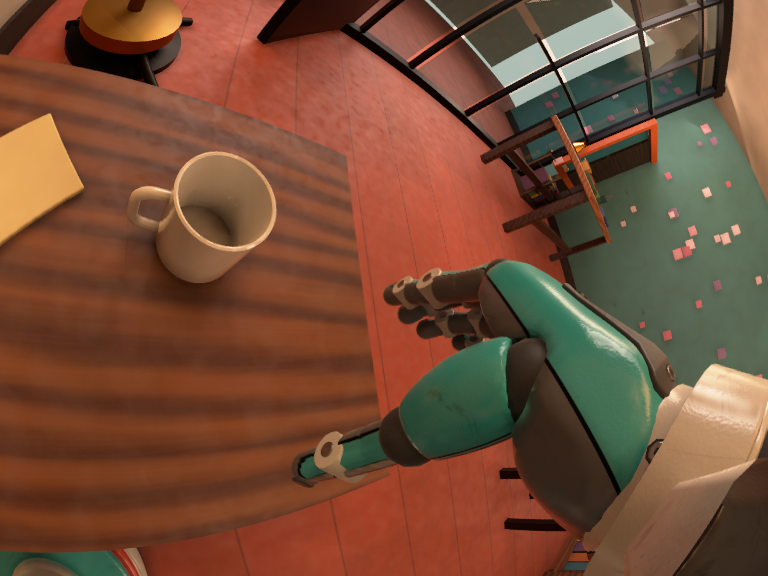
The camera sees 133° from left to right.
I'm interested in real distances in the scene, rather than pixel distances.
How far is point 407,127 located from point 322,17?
83.0 cm

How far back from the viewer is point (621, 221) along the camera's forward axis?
357.9 cm

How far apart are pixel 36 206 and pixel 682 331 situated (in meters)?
4.91

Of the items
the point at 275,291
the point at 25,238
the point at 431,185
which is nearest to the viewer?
the point at 25,238

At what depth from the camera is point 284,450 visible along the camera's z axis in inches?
12.90

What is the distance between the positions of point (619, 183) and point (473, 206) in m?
3.10

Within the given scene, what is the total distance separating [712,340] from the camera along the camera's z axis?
2587 mm

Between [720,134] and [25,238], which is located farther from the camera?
[720,134]

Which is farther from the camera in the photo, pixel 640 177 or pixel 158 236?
pixel 640 177

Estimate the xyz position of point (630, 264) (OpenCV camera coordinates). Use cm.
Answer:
(321.5, -30.7, 347.5)

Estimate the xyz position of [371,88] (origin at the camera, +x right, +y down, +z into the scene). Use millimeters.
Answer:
(-72, -1151, 1670)

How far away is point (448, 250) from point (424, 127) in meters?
0.93

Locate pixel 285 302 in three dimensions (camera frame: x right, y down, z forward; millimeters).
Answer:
(-120, 18, 389)

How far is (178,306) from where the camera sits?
0.29 m

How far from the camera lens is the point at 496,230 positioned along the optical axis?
7.877 ft

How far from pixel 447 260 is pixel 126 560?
169.3cm

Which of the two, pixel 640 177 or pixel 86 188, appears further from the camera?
pixel 640 177

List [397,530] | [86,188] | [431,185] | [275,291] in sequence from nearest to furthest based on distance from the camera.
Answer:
[86,188] → [275,291] → [397,530] → [431,185]

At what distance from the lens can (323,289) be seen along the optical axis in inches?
17.29

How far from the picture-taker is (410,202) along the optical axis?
157.6 centimetres

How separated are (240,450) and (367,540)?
0.85 m

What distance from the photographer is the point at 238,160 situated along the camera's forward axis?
27.5 cm

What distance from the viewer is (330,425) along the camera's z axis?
1.255 ft
